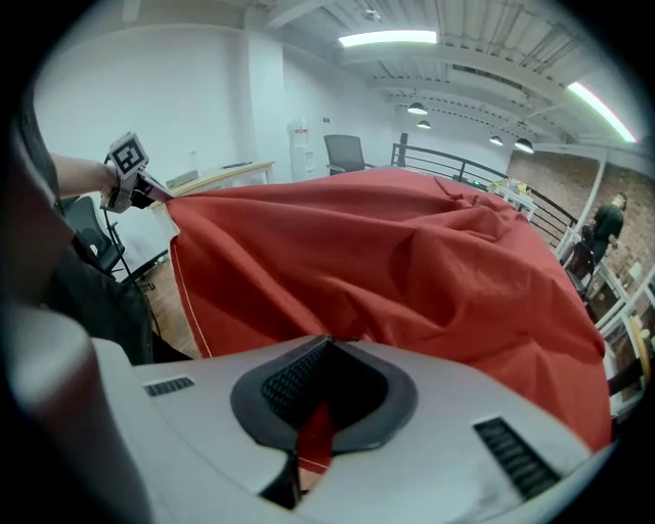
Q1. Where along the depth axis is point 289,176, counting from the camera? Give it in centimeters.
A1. Around 233.1 cm.

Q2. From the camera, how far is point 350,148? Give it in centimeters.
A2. Maybe 154.2 cm.

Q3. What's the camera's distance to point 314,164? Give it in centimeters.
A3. 252.2 cm from the camera.

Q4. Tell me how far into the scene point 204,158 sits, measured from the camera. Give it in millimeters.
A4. It's 1318 mm away.

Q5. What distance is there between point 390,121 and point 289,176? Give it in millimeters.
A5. ~5140 mm

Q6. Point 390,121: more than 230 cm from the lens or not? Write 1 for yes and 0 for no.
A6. 1

